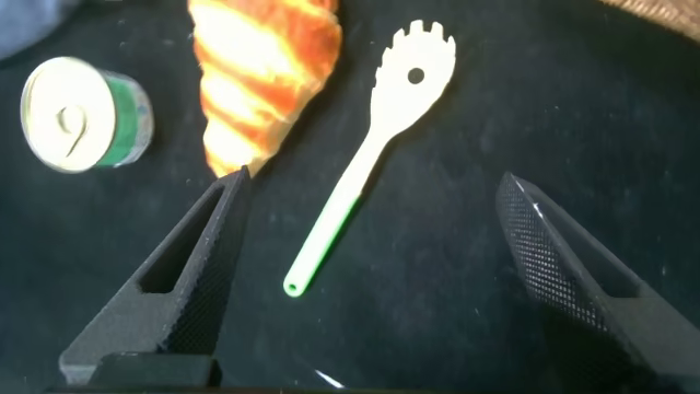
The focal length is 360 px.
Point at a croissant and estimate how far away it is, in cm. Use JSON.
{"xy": [266, 39], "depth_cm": 17.2}
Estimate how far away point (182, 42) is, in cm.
22.3
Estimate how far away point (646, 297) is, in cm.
8.5
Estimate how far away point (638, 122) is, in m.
0.177
